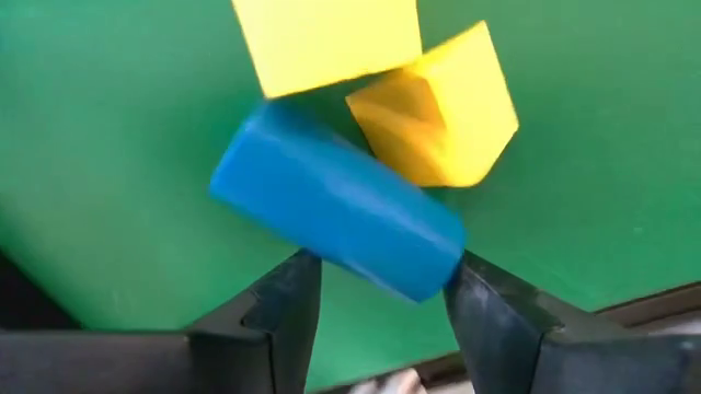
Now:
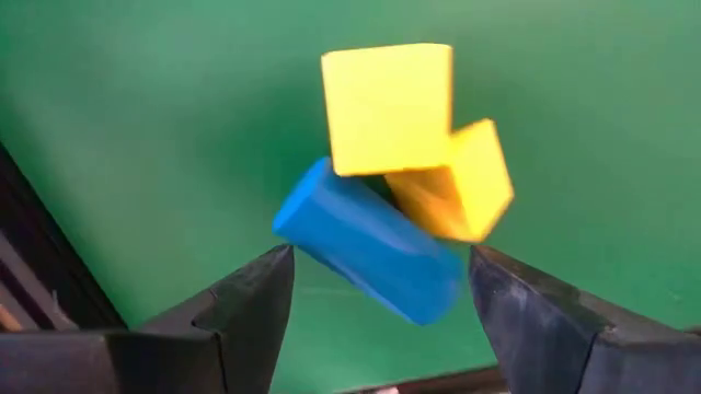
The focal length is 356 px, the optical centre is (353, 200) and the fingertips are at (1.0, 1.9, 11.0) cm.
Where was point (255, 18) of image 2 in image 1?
out of view
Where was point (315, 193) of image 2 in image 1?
[251, 138]
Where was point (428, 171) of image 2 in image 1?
[399, 86]
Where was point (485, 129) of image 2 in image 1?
[478, 34]
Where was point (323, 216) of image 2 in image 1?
[262, 160]
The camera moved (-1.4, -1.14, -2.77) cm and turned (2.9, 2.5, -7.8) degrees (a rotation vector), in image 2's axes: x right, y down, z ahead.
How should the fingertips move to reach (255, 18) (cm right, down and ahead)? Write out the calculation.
Match in image 1: out of view, so can't triangulate
Depth by eye ≈ 10.7 cm
Right of the camera = (x − centre x) × depth ÷ focal length = (255 − 353) × 10.7 ÷ 356 = -2.9 cm
Down from the camera = (y − centre y) × depth ÷ focal length = (18 − 200) × 10.7 ÷ 356 = -5.5 cm
Offset = (right, down, depth) − fingertips = (-2.9, -5.5, 10.7) − (1.0, 1.9, 11.0) = (-3.9, -7.4, -0.3) cm
Between the fingers? no
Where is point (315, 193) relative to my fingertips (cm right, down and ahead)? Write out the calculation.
Match in image 1: (251, 138)
Lens distortion: small
With the camera's turn undone = (251, 138) rotated by (-2.9, -2.5, 7.8) degrees = (243, 141)
Disparity in x = 243 − 315 = -72 px
Pixels from centre = 243 − 353 = -110 px
Depth = (focal length × move right − pixels from centre × move ahead) ÷ disparity = (356 × (-1.4) − (-110) × (-2.77)) ÷ (-72) = (-498.4 − 304.7) ÷ (-72) = -803.1 ÷ (-72) = 11.2 cm
Right of the camera = (x − centre x) × depth ÷ focal length = (315 − 353) × 11.2 ÷ 356 = -1.2 cm
Down from the camera = (y − centre y) × depth ÷ focal length = (193 − 200) × 11.2 ÷ 356 = -0.2 cm
Offset = (right, down, depth) − fingertips = (-1.2, -0.2, 11.2) − (1.0, 1.9, 11.0) = (-2.2, -2.1, 0.2) cm
Between the fingers? no
